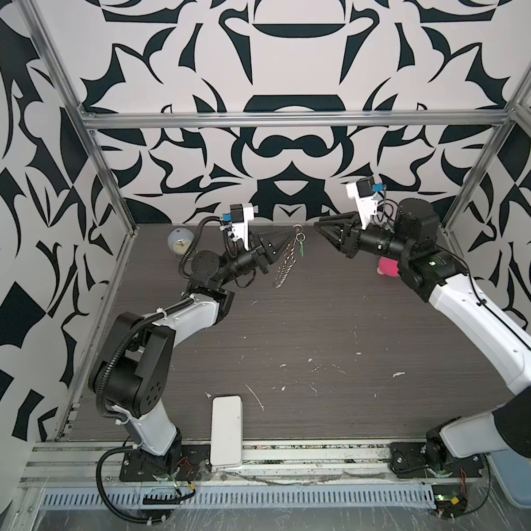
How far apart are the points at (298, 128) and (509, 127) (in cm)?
60.8
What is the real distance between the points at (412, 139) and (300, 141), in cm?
34.4
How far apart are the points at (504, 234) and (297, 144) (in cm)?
67.5
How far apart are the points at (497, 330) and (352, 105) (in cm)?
72.5
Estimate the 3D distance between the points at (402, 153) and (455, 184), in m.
0.251
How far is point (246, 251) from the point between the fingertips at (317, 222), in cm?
16.2
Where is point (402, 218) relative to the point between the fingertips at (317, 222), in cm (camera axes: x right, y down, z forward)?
12.8, 0.8, -13.5
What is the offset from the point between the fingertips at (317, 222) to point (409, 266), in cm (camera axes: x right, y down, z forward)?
14.2, 9.1, -13.0
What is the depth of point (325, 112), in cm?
96.8
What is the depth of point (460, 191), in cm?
116.9
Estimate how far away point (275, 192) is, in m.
1.181
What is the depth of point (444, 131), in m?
1.011
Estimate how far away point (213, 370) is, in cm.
90.5
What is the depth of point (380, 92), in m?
0.916
